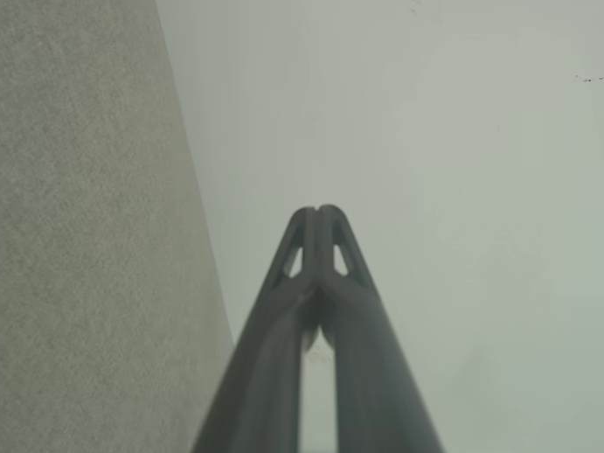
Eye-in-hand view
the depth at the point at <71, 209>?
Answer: Approx. 22.0 cm.
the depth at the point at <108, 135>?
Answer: Approx. 24.9 cm.
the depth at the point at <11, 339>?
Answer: Approx. 18.8 cm.
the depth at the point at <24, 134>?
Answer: Approx. 18.5 cm.
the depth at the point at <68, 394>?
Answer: Approx. 22.5 cm.
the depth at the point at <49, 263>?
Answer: Approx. 20.7 cm.
